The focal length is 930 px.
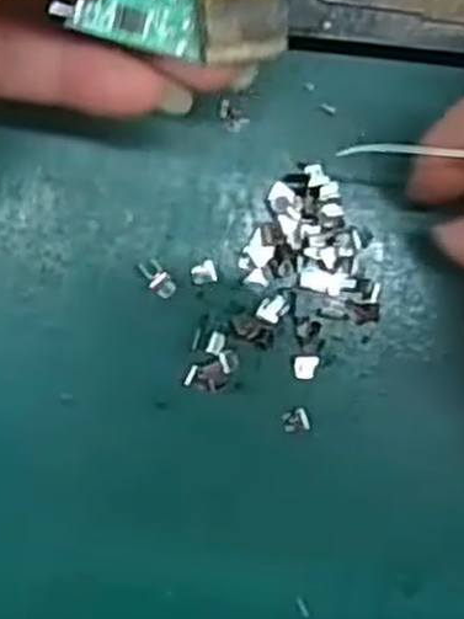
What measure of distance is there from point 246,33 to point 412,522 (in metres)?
0.126

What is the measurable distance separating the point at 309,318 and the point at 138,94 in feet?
0.238

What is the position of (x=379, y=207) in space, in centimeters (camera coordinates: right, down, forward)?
(3.7, -2.6, 23.2)

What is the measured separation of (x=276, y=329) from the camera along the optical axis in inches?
9.00

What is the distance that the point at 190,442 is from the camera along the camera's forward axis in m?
0.228

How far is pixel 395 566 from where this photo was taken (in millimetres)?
234

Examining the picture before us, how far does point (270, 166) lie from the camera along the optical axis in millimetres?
230

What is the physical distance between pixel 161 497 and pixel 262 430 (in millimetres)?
29

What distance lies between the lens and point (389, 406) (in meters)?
0.234

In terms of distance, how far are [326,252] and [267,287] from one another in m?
0.017

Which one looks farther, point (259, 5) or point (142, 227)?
point (142, 227)

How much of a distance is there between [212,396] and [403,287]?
0.178 ft

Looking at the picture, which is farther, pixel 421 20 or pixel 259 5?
pixel 421 20

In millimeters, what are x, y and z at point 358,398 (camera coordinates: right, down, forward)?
(31, 21, 233)

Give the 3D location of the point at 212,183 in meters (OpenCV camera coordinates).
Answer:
(-0.005, -0.031, 0.227)

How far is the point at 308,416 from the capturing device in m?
0.229

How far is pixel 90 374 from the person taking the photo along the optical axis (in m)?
0.226

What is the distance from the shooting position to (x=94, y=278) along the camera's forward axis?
8.86 inches

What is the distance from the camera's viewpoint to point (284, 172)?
0.748 feet

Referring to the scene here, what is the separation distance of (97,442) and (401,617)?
8.5cm
